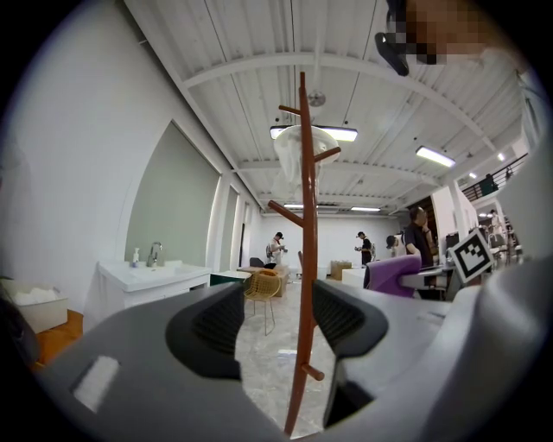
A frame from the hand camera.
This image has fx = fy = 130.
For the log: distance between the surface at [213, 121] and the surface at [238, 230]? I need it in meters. 2.44m
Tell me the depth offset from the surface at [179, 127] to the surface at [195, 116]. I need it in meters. 0.19m
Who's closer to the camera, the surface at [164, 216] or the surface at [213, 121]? The surface at [164, 216]
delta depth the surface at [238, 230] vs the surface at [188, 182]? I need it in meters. 1.60m
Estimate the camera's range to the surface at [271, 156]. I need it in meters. 2.43m
